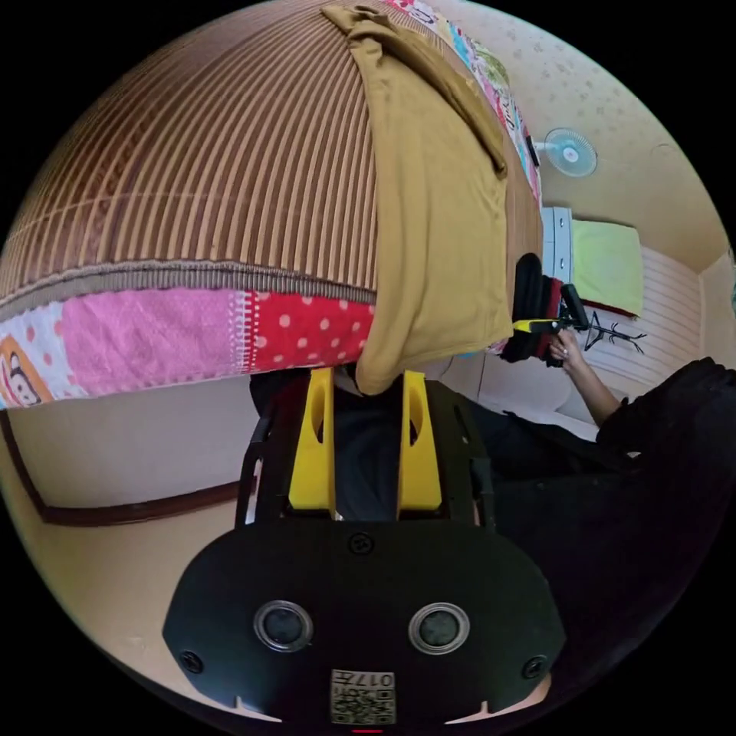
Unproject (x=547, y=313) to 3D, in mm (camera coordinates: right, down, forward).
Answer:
(669, -232, 644)

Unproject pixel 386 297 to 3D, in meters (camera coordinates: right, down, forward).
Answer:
(0.014, -0.077, 0.209)

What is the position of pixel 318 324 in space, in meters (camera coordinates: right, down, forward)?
(-0.045, -0.042, 0.175)

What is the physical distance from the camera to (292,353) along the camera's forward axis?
0.17 meters

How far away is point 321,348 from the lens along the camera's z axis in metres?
0.19

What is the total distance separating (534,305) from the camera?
577 mm

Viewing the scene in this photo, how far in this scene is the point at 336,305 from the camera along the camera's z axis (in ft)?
0.59

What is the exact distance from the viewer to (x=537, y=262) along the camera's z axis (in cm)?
51.6

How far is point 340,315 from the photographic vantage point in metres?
0.18

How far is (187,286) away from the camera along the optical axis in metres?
0.10

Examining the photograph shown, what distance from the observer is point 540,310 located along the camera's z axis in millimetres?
616

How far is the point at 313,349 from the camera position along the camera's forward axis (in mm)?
185
